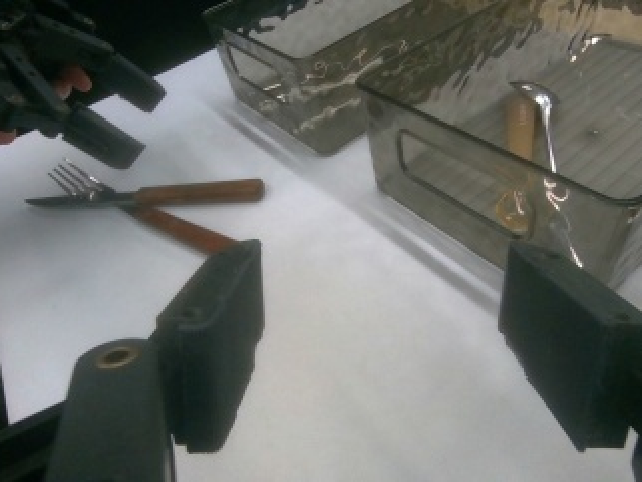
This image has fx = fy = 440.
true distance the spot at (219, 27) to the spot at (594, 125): 11 inches
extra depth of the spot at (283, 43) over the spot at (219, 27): 3 inches
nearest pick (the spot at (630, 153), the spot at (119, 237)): The spot at (630, 153)
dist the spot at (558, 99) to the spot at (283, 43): 10 inches
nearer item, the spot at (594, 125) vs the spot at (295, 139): The spot at (594, 125)
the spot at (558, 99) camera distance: 12 inches
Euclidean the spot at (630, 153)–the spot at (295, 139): 9 inches
